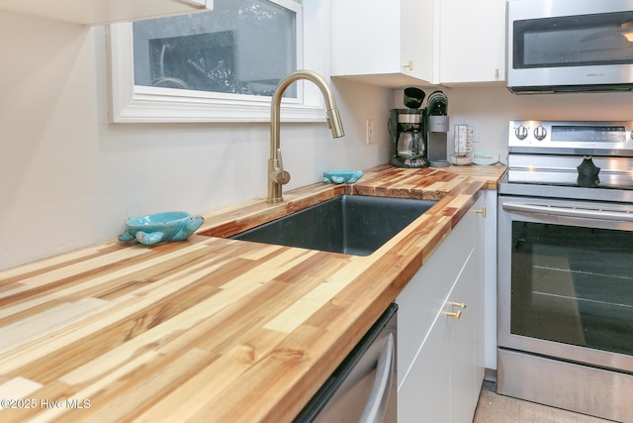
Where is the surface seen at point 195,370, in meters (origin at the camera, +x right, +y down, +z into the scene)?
(-0.12, 0.16, 0.48)

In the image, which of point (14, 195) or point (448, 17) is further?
point (448, 17)

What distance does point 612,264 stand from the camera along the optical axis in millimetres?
1829

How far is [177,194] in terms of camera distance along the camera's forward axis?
3.86ft

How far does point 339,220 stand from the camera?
1.75 m

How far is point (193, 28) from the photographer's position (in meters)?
1.33

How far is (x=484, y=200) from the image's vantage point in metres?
1.94

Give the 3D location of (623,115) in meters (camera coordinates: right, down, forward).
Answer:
(1.46, -0.46, 2.28)

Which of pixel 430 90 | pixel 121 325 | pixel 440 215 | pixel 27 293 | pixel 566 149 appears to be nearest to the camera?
pixel 121 325

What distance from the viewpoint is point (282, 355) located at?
1.68 feet

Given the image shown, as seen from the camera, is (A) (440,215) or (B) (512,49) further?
(B) (512,49)

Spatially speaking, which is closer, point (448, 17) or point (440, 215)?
point (440, 215)

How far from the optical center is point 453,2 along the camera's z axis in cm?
228

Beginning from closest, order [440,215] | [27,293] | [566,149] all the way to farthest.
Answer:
[27,293] < [440,215] < [566,149]

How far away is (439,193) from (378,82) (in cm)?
84

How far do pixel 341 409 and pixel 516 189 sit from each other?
1544 millimetres

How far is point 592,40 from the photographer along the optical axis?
1946 mm

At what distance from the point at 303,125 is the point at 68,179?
0.98 metres

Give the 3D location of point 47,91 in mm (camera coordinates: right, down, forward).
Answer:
(-479, -214, 857)

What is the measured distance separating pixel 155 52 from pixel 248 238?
0.52m

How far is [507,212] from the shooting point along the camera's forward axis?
192cm

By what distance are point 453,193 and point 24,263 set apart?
1.24 m

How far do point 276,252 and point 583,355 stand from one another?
1.56 metres
